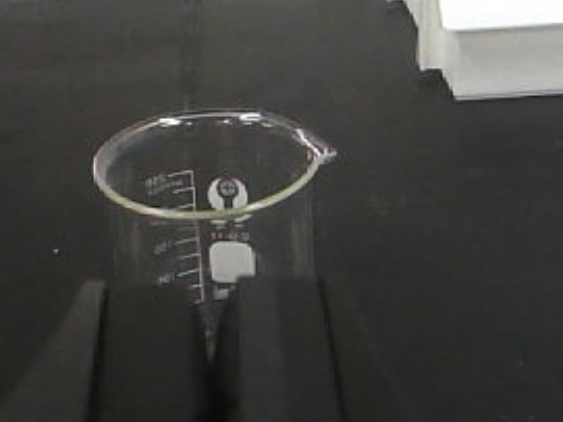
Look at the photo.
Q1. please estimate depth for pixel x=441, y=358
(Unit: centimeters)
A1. 40.1 cm

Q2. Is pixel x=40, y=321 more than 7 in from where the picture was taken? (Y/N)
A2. Y

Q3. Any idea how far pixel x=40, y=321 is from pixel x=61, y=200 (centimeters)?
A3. 10.0 cm

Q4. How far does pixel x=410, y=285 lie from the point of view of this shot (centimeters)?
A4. 44.3 cm

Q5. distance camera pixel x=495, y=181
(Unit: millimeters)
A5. 518 mm

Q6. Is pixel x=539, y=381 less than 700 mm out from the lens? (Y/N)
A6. Y

